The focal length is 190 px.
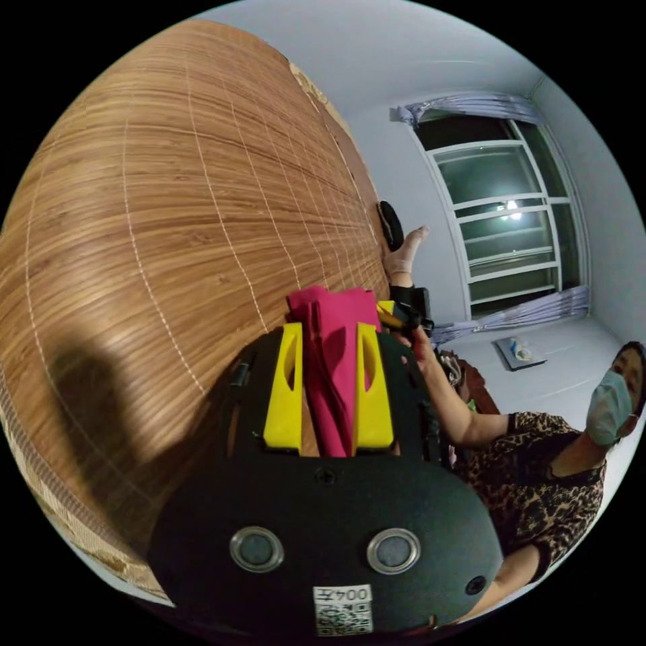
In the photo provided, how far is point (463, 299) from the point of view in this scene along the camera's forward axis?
2.21 m

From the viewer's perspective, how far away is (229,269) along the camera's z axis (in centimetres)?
14.0

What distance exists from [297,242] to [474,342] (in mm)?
3075

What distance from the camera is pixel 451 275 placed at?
213.1 cm

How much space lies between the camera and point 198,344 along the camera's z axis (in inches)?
4.31

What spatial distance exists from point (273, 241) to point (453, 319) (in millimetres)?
2869

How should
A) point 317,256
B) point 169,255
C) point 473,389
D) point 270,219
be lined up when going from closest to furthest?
point 169,255, point 270,219, point 317,256, point 473,389

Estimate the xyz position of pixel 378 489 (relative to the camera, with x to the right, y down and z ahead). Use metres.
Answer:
(0.016, 0.047, 0.043)

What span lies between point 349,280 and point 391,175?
2413 mm

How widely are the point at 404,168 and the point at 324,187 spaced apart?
93.03 inches

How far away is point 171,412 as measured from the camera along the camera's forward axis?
0.08 meters

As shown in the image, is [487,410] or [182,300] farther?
[487,410]

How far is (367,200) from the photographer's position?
0.81 metres

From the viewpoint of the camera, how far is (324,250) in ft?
0.99

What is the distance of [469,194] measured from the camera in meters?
1.61

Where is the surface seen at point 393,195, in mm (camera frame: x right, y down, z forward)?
(845, -1656, 1921)

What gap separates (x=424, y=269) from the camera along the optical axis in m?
2.21

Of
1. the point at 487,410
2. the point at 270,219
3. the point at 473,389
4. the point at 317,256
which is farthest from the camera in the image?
the point at 473,389

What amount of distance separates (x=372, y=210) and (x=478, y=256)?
2184 millimetres

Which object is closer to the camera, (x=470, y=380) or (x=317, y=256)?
(x=317, y=256)

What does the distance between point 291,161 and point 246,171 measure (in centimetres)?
15.1

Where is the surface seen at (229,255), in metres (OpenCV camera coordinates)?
(-0.081, -0.063, 0.142)
